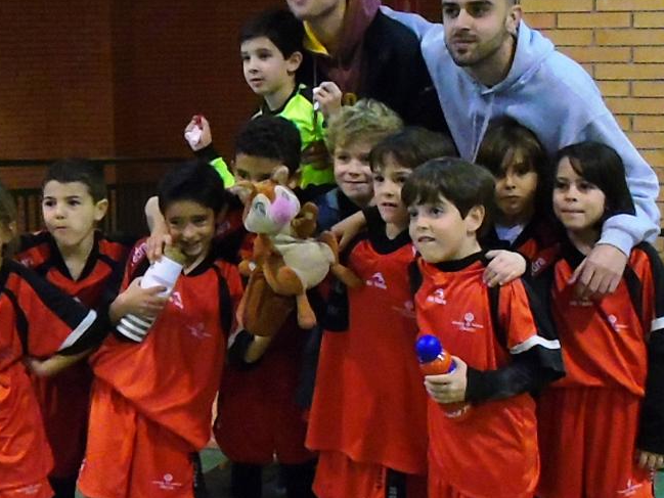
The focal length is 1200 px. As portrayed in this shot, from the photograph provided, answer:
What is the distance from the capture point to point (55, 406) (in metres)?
4.17

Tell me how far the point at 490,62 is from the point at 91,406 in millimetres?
1709

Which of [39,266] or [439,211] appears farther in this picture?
[39,266]

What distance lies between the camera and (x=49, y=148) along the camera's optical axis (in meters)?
17.2

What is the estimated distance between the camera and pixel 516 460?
3304 millimetres

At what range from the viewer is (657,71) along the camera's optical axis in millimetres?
5855

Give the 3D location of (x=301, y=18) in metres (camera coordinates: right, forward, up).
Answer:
(-0.10, 3.96, 0.74)

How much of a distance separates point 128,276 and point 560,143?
150 centimetres

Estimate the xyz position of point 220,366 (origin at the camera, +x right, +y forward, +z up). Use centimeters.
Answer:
(-37, 405, -40)

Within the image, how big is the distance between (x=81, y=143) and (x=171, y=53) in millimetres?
2026

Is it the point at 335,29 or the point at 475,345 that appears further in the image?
the point at 335,29

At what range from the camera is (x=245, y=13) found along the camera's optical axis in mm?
18221

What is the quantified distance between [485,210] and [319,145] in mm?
878

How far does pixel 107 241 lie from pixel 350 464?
3.97ft

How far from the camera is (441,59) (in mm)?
3897

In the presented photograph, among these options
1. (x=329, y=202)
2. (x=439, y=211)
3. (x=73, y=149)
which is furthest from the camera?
(x=73, y=149)

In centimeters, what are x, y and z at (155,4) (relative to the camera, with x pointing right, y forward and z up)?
(-258, 1805, 357)

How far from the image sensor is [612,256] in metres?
3.41

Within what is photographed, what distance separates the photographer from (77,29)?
17.1m

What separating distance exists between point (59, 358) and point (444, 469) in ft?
4.46

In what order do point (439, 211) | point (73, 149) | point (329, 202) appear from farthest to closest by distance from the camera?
point (73, 149)
point (329, 202)
point (439, 211)

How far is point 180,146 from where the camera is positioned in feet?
59.8

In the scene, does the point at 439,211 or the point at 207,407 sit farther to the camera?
the point at 207,407
